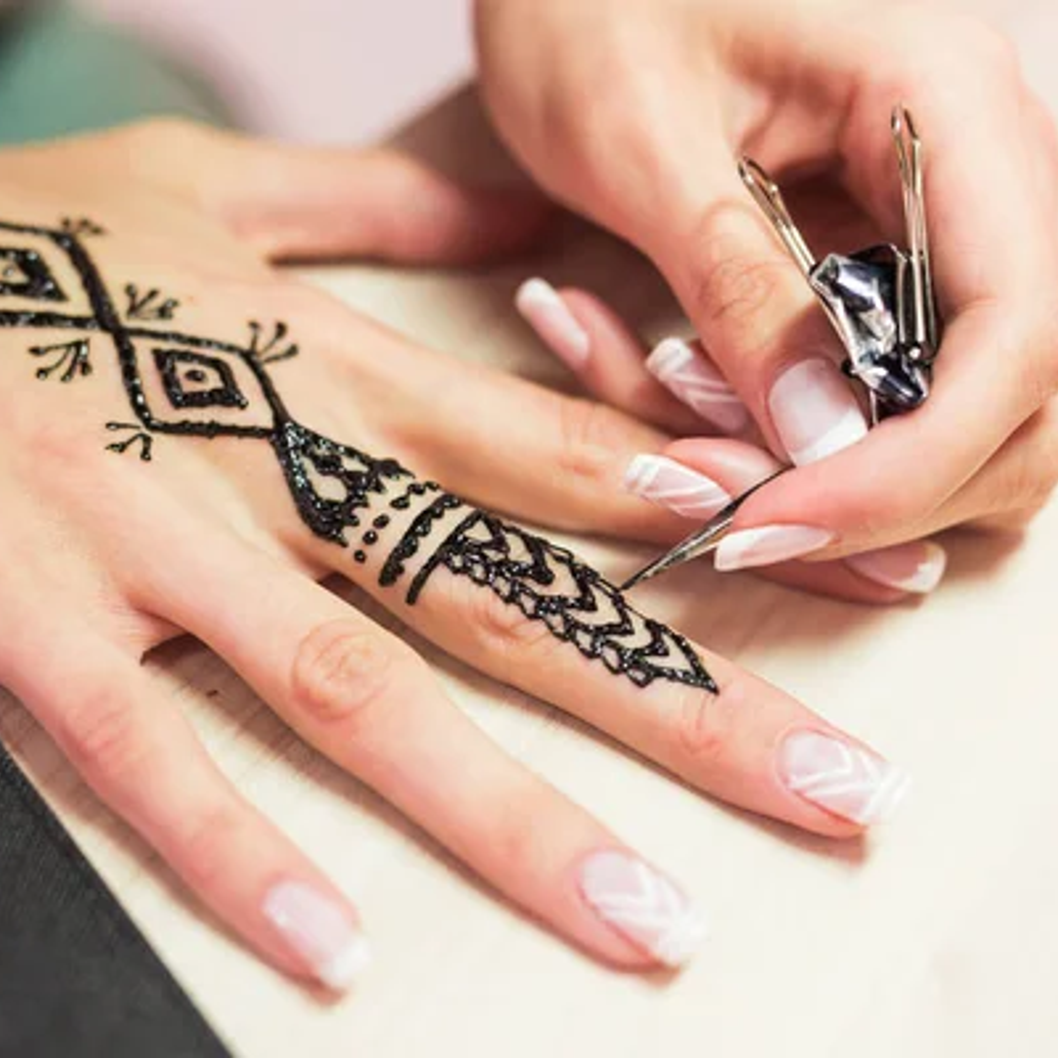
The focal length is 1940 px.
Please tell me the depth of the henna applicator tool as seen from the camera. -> 22.5 cm.
